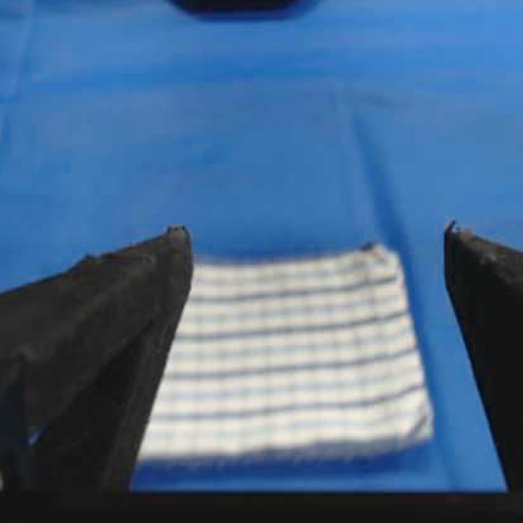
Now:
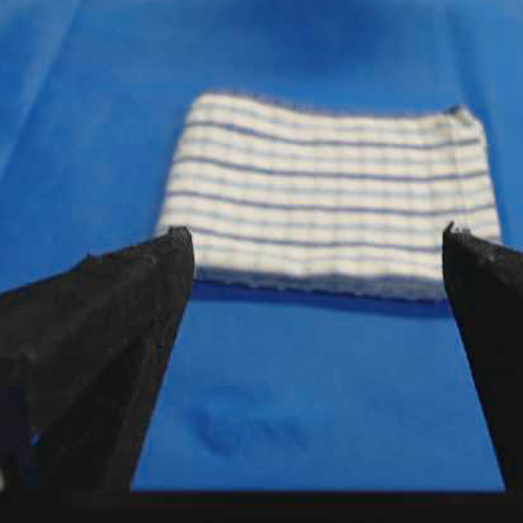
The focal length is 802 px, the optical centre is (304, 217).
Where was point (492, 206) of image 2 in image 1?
[413, 349]
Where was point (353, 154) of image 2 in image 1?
[277, 306]
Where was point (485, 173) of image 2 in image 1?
[404, 313]
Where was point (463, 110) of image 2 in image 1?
[377, 245]
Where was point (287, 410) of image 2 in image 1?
out of view
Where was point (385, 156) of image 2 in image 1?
[307, 305]
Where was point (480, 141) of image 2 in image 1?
[397, 278]
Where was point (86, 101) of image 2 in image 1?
[12, 276]
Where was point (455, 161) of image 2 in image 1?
[374, 303]
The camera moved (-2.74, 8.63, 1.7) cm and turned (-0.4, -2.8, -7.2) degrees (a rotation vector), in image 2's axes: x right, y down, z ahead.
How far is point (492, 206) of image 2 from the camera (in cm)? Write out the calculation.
Match in image 1: (413, 349)
Lens distortion: small
Without the rotation = (413, 349) rotated by (0.4, 2.8, 7.2) degrees = (436, 359)
Shift in y = 359 - 206 = 153 px
Pixels from centre = 359 - 217 = 142 px
Depth = (focal length * move down - pixels from centre * move ahead) / shift = (802 * 8.63 - 142 * 1.7) / 153 = (6921.26 - 241.4) / 153 = 6679.86 / 153 = 43.7 cm
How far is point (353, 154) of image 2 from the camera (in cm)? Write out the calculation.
Match in image 1: (277, 306)
Lens distortion: small
Without the rotation = (277, 306) rotated by (0.4, 2.8, 7.2) degrees = (306, 299)
Shift in y = 299 - 154 = 145 px
Pixels from centre = 299 - 217 = 82 px
Depth = (focal length * move down - pixels from centre * move ahead) / shift = (802 * 8.63 - 82 * 1.7) / 145 = (6921.26 - 139.4) / 145 = 6781.86 / 145 = 46.8 cm
